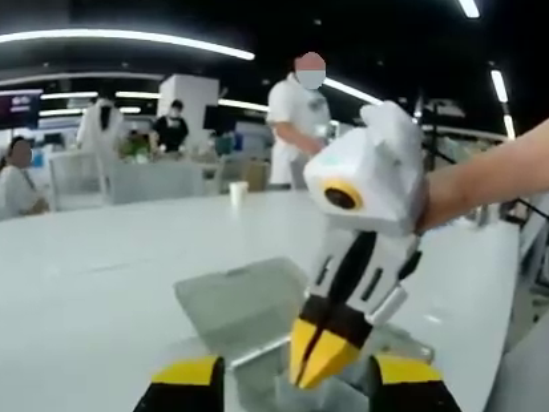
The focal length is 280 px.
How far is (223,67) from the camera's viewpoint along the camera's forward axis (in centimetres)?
498.6

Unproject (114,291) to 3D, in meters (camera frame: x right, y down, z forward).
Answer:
(-0.256, 0.129, 0.385)

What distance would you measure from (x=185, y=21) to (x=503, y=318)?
14.181 ft

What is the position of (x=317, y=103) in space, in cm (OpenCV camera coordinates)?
(26.0, -65.6, 169.7)

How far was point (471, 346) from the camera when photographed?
282 millimetres

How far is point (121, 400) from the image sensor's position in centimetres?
18.8

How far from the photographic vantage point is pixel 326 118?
1.754m

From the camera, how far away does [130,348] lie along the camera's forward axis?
26.4 cm

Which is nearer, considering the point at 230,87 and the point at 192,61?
the point at 192,61

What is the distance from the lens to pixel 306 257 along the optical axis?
598 millimetres

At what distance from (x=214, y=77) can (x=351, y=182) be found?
5.657 metres

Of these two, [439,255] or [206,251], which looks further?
[439,255]

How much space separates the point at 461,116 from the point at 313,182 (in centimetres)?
563.6

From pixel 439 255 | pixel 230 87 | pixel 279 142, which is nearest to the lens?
pixel 439 255

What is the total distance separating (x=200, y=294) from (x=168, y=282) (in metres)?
0.183

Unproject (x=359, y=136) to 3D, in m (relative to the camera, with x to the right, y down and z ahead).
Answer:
(0.054, -0.046, 0.173)

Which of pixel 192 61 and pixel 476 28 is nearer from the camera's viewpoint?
pixel 476 28

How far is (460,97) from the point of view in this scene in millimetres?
4197

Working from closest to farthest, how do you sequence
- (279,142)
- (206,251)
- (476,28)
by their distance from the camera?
(206,251), (279,142), (476,28)

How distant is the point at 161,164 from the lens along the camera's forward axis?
3.832 ft

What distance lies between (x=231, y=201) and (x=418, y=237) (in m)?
0.980

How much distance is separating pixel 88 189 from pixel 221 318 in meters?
1.827

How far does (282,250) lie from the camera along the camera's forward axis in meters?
0.634
